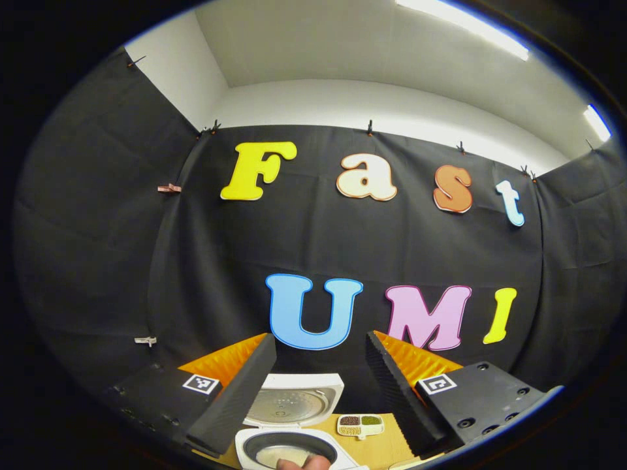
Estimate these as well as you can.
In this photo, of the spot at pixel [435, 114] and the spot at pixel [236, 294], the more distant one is the spot at pixel [435, 114].
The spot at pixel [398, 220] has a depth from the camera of 74 cm.
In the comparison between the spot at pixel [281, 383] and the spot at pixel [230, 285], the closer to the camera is the spot at pixel [281, 383].
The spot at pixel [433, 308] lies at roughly 62 cm from the camera.
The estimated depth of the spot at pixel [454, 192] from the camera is 74 cm.
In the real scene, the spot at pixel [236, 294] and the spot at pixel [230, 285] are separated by 5 cm, point to point.
